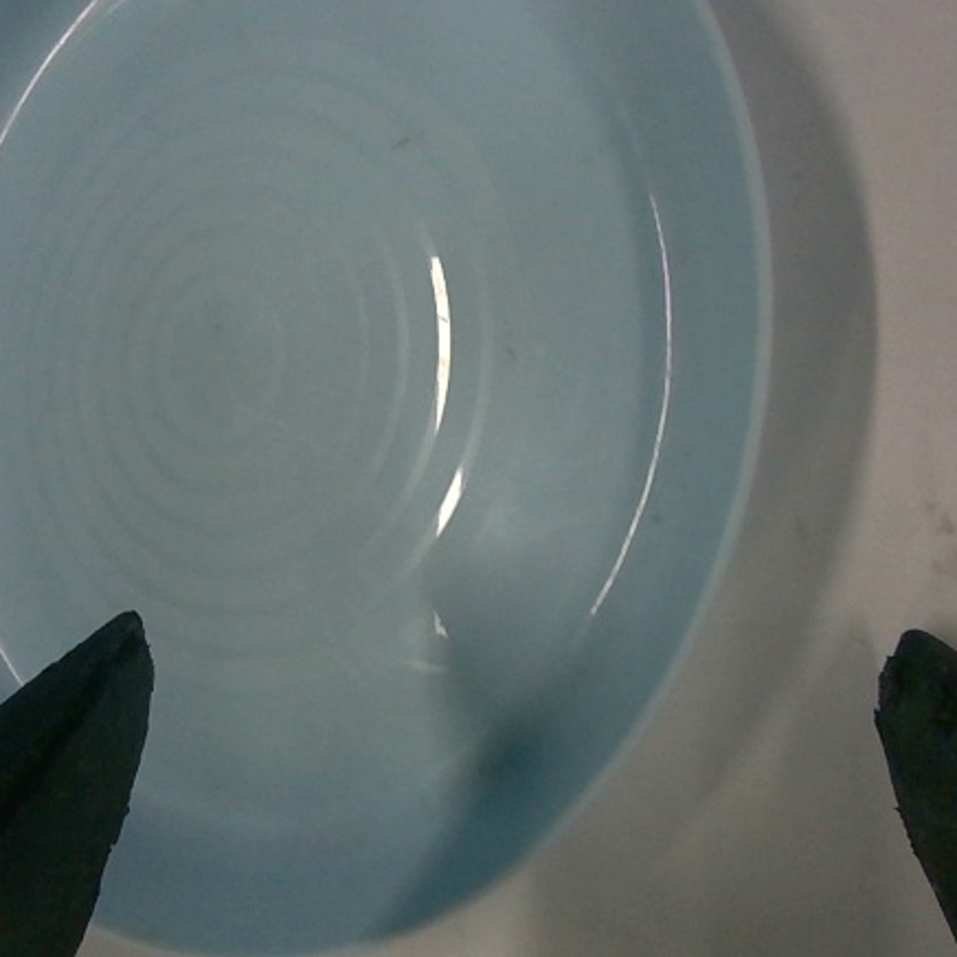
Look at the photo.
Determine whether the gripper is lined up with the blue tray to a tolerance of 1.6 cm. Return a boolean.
false
